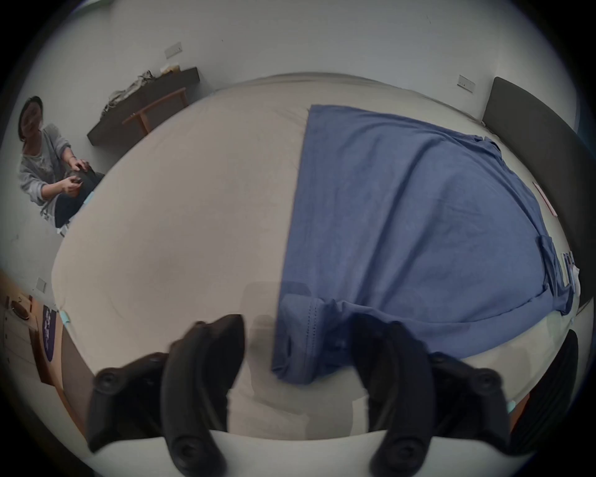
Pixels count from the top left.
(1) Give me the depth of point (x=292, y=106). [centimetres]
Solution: 37 cm
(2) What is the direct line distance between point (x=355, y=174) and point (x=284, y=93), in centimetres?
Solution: 53 cm
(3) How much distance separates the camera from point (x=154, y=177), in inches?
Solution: 10 in
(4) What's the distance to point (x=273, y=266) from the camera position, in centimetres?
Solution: 14 cm
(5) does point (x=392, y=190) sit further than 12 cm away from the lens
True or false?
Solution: true
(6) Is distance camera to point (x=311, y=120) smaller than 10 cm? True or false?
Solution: false
